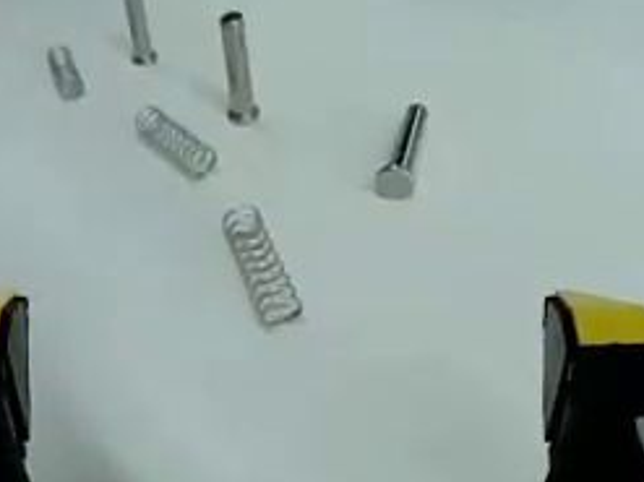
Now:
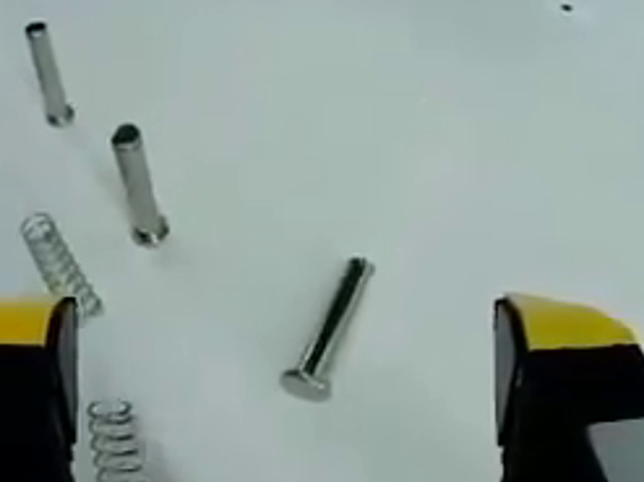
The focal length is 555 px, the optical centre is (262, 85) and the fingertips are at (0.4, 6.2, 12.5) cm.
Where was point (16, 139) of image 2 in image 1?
[108, 77]
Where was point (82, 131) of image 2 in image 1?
[165, 65]
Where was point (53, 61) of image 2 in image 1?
[142, 7]
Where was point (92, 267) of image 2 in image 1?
[204, 135]
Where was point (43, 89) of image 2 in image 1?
[132, 33]
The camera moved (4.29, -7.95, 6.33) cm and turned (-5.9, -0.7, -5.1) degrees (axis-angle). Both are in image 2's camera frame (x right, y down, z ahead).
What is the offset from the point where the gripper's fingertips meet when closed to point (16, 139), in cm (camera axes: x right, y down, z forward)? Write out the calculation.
In image 1: (108, 77)
Lens distortion: significant, but it mostly cancels in the depth
Without the rotation = (108, 77) rotated by (5.9, 0.7, 5.1) degrees = (118, 6)
Parallax in y = 6 - 139 = -133 px
Pixels from centre = 6 - 85 = -79 px
Depth = (focal length * move down - pixels from centre * move ahead) / parallax = (555 * (-7.95) - (-79) * 6.33) / (-133) = (-4412.25 - (-500.07)) / (-133) = -3912.18 / (-133) = 29.4 cm
Right of the camera ≈ -14.0 cm
Down from the camera ≈ 3.1 cm
Offset = (right, down, depth) - fingertips = (-14.0, 3.1, 29.4) - (0.4, 6.2, 12.5) = (-14.4, -3.1, 16.9) cm
If I closed now, would that point be between the fingertips? no
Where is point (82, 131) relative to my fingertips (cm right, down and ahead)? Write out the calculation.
In image 1: (165, 65)
Lens distortion: small
Without the rotation = (165, 65) rotated by (5.9, 0.7, 5.1) degrees = (176, -1)
Parallax in y = -1 - 131 = -132 px
Pixels from centre = -1 - 85 = -86 px
Depth = (focal length * move down - pixels from centre * move ahead) / parallax = (555 * (-7.95) - (-86) * 6.33) / (-132) = (-4412.25 - (-544.38)) / (-132) = -3867.87 / (-132) = 29.3 cm
Right of the camera ≈ -9.9 cm
Down from the camera ≈ 2.5 cm
Offset = (right, down, depth) - fingertips = (-9.9, 2.5, 29.3) - (0.4, 6.2, 12.5) = (-10.3, -3.7, 16.8) cm
If I closed now, would that point be between the fingertips? no
